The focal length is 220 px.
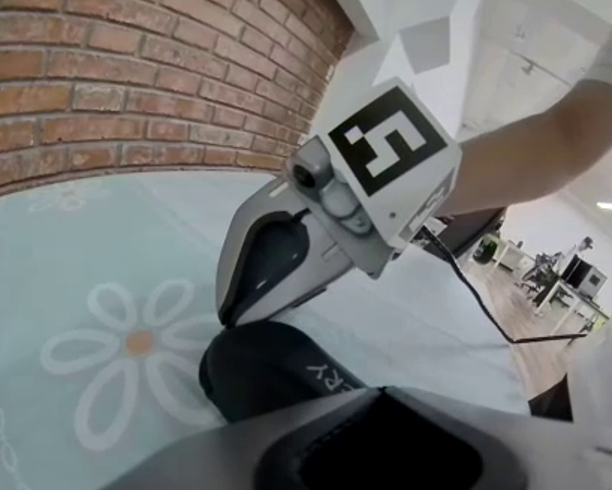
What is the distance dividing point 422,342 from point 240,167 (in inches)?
30.44

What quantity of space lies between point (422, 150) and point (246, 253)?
0.135m

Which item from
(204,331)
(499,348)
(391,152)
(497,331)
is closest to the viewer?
(391,152)

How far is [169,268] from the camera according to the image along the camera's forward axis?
23.5 centimetres

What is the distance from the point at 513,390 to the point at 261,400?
0.295 meters

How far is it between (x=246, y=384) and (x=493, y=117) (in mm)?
5797

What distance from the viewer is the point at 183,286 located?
21.8 centimetres

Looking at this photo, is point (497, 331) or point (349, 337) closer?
point (349, 337)

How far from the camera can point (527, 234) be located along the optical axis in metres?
3.472

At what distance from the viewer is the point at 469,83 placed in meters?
2.534

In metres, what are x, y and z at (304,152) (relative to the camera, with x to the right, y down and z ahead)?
(-0.002, -0.057, 0.139)

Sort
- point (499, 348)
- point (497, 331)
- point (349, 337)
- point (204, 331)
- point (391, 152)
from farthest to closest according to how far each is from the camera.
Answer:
point (497, 331) > point (499, 348) > point (349, 337) > point (204, 331) > point (391, 152)

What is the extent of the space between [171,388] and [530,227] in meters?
5.957

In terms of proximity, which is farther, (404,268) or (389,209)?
(404,268)

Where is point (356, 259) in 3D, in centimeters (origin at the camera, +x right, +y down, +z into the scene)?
(3.3, 0.9, 14.4)

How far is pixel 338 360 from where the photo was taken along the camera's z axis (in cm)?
18.0

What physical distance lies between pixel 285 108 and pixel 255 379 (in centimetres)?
90.4

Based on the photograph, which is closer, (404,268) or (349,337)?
(349,337)

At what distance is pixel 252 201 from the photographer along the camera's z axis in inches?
7.07

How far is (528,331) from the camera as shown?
1.735 metres

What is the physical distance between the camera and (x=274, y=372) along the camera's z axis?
10.6 cm

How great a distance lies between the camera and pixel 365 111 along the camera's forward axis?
4.78 inches

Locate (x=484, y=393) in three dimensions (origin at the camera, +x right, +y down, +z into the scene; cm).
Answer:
(18.4, 15.9, 15.8)
